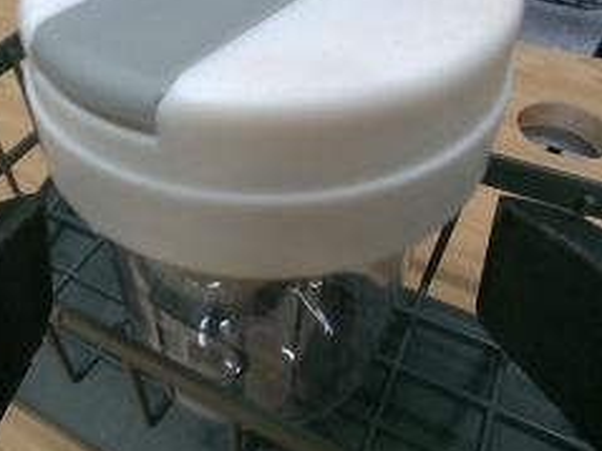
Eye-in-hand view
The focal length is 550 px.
- Compared with the surface at 499,139, is the surface at 532,439 farther from the camera? Return a boolean.
- False
- I want to know how far the surface at 429,411 is from the camera.
- 20.4 cm
- Camera distance of the surface at 567,21?
- 154.6 cm
- Checking: how far is the surface at 537,333 from my camera right now?
- 8.8 cm
- Work out how far the surface at 54,399 is from the camera's viewpoint.
- 18.7 cm
- What is the depth value of the surface at 462,275?
- 25.3 cm
